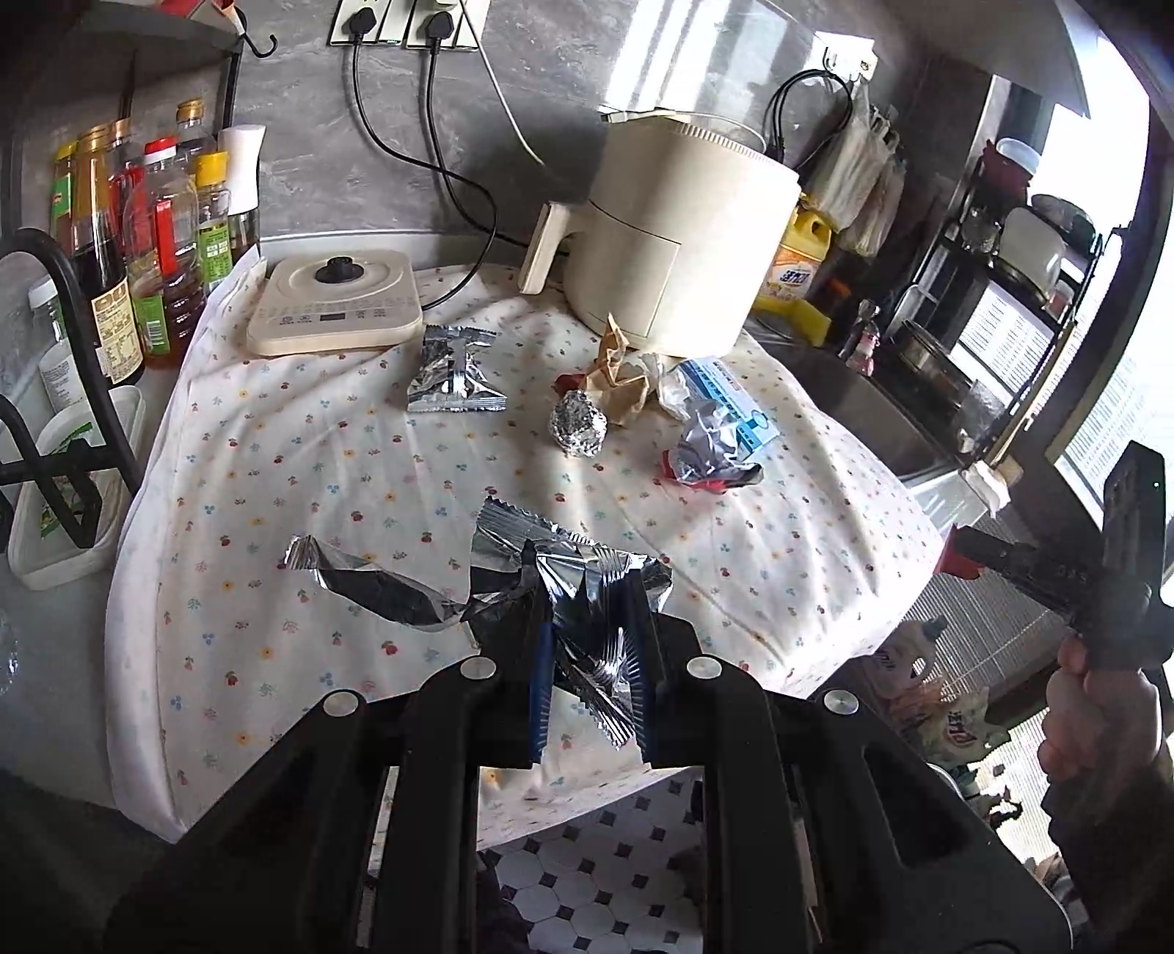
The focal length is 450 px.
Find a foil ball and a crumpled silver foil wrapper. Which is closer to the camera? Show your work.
Foil ball: at (580, 434), depth ≈ 31.8 cm
Crumpled silver foil wrapper: at (573, 573), depth ≈ 12.0 cm
Compare the depths: 12.0 < 31.8
Closer to the camera: crumpled silver foil wrapper
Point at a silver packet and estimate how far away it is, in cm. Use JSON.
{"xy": [456, 371], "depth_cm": 32.7}
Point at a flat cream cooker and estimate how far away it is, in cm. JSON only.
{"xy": [334, 312], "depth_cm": 35.4}
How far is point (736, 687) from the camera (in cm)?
6.9
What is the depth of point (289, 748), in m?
0.049
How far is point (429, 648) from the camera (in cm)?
20.5
